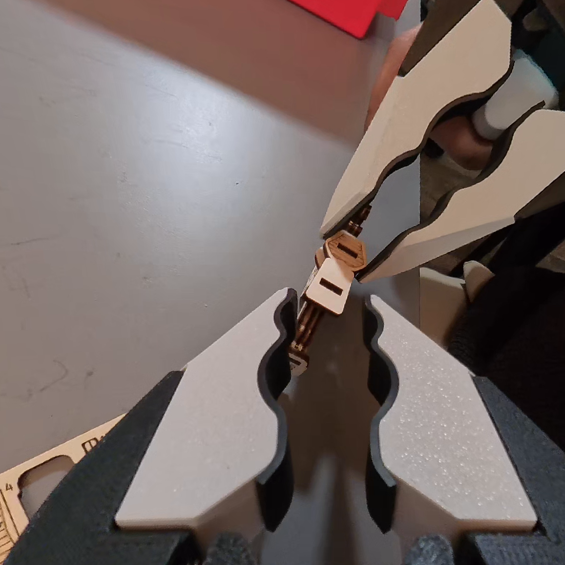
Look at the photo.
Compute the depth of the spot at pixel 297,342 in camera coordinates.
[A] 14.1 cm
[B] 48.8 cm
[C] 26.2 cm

A

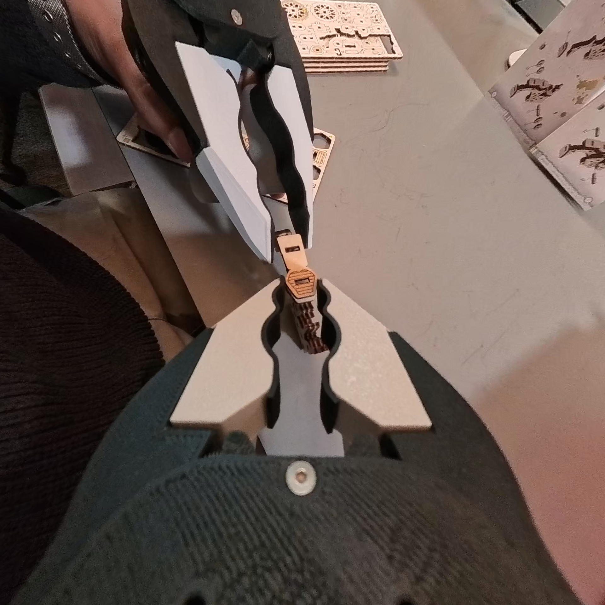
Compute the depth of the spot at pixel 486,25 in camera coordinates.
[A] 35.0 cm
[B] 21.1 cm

A

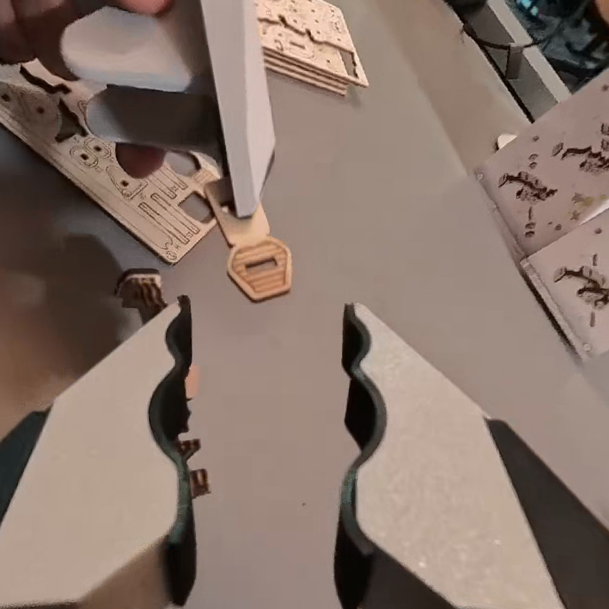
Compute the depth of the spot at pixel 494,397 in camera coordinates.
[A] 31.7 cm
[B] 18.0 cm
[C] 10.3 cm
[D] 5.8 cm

A

